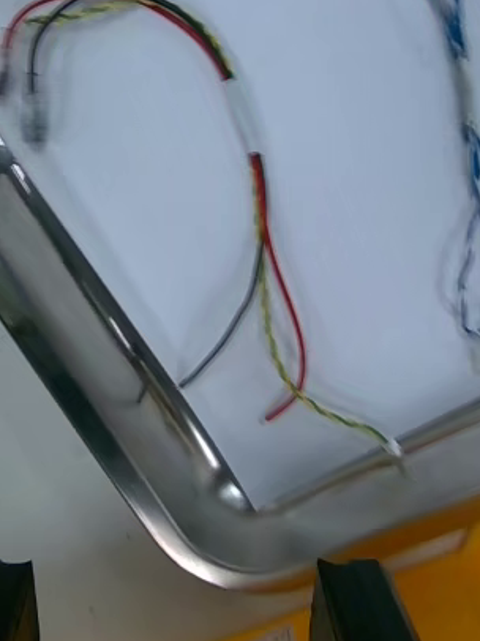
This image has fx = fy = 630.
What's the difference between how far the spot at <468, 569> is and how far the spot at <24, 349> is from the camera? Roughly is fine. It's 4cm deeper.
